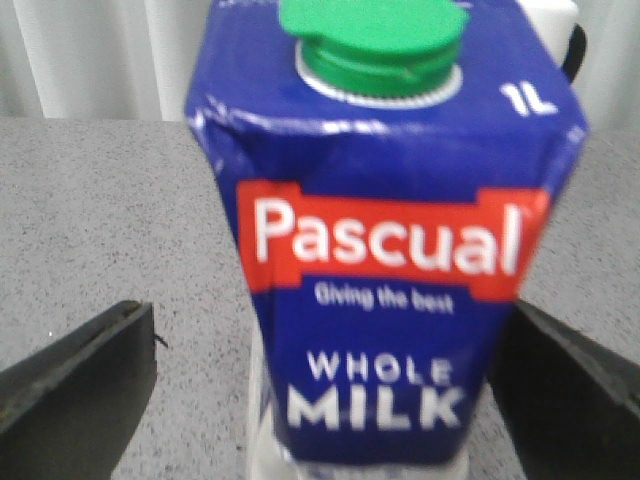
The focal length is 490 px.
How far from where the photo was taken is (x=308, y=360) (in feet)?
0.326

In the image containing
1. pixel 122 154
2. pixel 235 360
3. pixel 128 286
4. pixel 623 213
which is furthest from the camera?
pixel 122 154

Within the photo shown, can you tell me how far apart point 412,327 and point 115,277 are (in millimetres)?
285

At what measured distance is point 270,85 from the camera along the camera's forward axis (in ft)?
0.298

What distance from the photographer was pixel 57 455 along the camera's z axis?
70 mm

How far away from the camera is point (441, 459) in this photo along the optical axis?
0.112m

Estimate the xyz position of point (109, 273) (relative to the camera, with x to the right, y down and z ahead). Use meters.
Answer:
(-0.144, 0.038, 0.337)

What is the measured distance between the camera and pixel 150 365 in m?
0.096

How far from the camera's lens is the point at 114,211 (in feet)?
1.321

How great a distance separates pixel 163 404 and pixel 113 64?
42.9 centimetres

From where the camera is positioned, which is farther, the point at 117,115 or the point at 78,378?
the point at 117,115

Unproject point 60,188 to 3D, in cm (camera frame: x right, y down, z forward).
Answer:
(-22.7, -2.6, 43.2)

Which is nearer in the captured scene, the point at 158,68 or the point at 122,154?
the point at 122,154

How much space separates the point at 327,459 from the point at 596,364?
63 millimetres

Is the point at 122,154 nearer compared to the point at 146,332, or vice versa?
the point at 146,332

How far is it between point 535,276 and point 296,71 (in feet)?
1.001

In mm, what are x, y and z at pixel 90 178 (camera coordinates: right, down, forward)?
(-209, -36, 448)

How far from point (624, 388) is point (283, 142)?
6.3 cm

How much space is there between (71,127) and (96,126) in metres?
0.026

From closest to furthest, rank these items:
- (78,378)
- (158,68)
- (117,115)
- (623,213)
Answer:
1. (78,378)
2. (623,213)
3. (158,68)
4. (117,115)

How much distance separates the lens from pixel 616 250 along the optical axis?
37.6 centimetres

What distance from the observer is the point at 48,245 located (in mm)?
361

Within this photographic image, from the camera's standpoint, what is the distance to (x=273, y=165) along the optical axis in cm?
8.7
